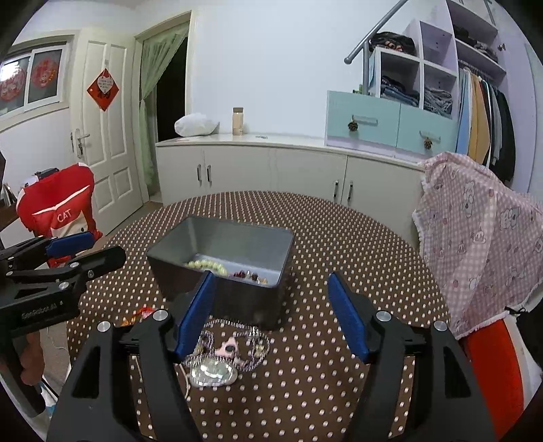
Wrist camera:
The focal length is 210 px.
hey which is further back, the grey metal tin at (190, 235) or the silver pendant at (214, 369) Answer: The grey metal tin is further away.
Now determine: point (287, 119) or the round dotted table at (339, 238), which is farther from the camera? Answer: Point (287, 119) sits farther back.
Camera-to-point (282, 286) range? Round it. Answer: I'd estimate 19 cm.
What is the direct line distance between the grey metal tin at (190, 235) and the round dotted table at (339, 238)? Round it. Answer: Straight line: 24 cm.
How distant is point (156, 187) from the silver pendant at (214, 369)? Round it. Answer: ~261 cm
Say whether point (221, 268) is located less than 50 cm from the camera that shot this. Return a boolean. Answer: True
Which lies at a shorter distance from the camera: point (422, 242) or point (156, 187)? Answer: Point (422, 242) is in front.
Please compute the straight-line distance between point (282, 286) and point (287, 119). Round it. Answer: Approximately 135 cm.
